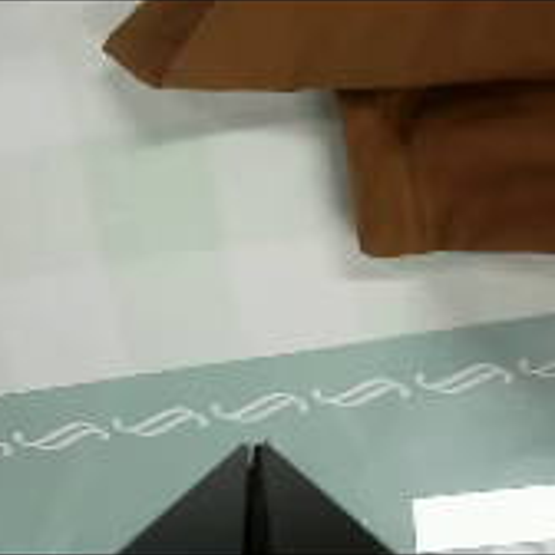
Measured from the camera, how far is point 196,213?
0.857 feet

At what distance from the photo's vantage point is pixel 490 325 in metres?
0.28

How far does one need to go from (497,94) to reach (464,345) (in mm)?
88

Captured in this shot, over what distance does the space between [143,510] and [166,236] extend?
11.2 cm

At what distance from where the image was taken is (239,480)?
0.17 metres

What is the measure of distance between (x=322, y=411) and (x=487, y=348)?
6.5cm

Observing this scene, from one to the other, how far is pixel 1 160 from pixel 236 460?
0.14 m

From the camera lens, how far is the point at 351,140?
0.25 m

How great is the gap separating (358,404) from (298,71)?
0.12 m

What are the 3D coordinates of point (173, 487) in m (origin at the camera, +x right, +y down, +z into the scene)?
(-0.041, 0.082, 0.291)

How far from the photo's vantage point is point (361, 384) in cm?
28.2

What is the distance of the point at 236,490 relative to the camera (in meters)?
0.16

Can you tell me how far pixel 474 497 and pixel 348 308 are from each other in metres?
0.09

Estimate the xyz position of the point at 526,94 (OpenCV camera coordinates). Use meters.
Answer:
(0.079, -0.058, 0.247)

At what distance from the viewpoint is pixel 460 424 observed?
0.29 meters

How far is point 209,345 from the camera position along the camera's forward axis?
0.28 meters

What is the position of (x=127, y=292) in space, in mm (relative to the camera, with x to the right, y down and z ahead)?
(-54, 5, 268)

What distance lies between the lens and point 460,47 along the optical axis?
0.23m
